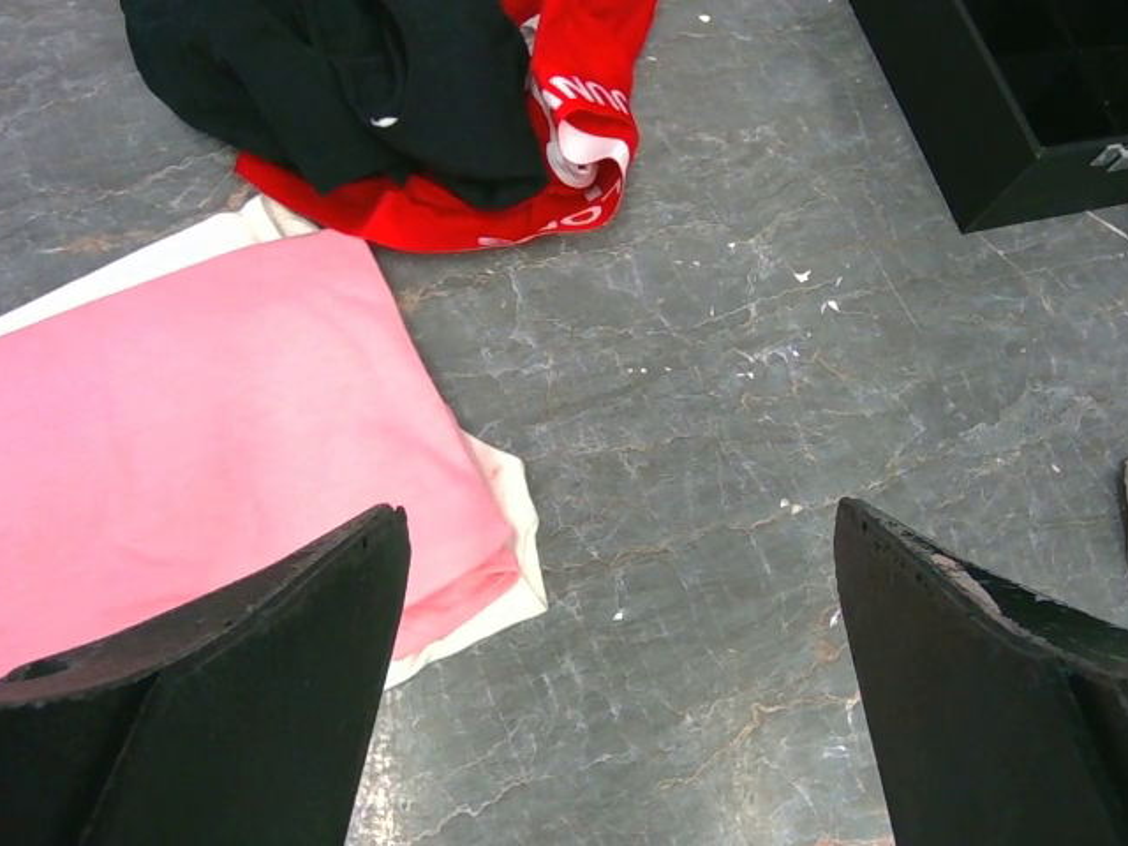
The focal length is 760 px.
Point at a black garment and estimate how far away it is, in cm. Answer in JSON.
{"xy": [360, 89], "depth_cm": 38.7}
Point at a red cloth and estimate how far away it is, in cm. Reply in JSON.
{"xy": [411, 219], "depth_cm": 40.9}
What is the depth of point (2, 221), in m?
0.393
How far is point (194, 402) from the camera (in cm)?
33.7
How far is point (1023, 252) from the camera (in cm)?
48.7
